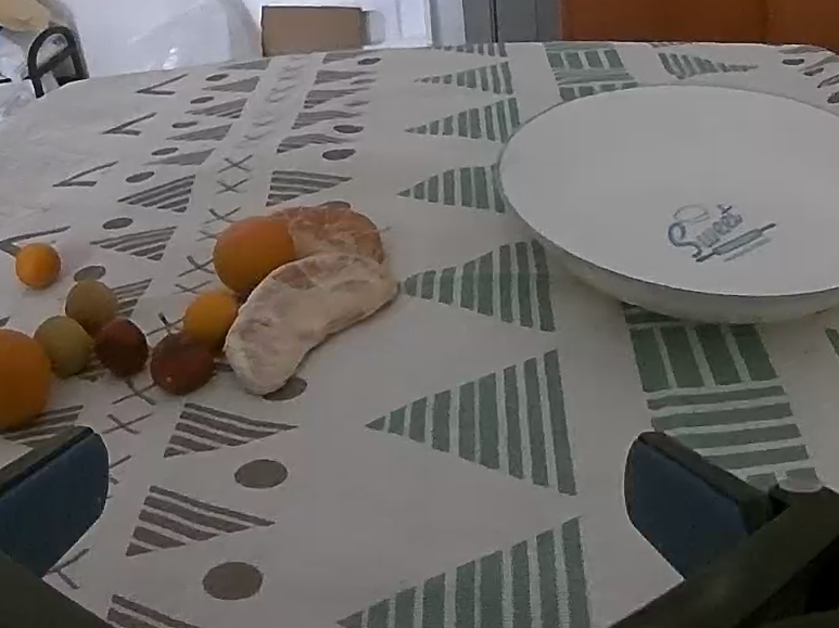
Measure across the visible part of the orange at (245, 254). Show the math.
Actual size ~ 4.1 cm
Endpoints: (217, 277), (286, 223)
Apparent size = sqrt((286 - 217)**2 + (277 - 223)**2) = 88 px
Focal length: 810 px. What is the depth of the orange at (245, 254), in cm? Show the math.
Distance = focal length * actual size / apparent size = 810 * 4.1 / 88 = 37.7 cm
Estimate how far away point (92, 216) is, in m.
0.47
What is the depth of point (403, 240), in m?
0.41
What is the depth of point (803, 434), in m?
0.26
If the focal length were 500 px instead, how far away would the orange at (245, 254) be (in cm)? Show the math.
Distance = focal length * actual size / apparent size = 500 * 4.1 / 88 = 23.3 cm
